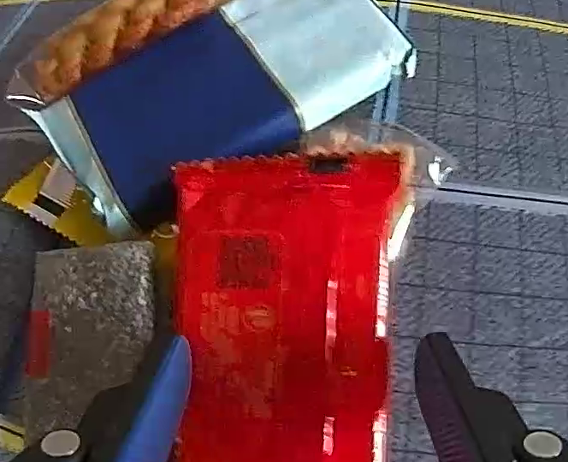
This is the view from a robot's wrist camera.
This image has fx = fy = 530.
the point at column 198, row 313 range from camera: 5.0 inches
more distant: the point at column 328, row 247 or the point at column 214, row 37: The point at column 214, row 37
range the point at column 214, row 37 to the point at column 487, row 404: 5.3 inches
the point at column 296, row 206 camera range: 5.2 inches
farther from viewpoint the point at column 487, row 404 vs the point at column 353, row 308: The point at column 353, row 308
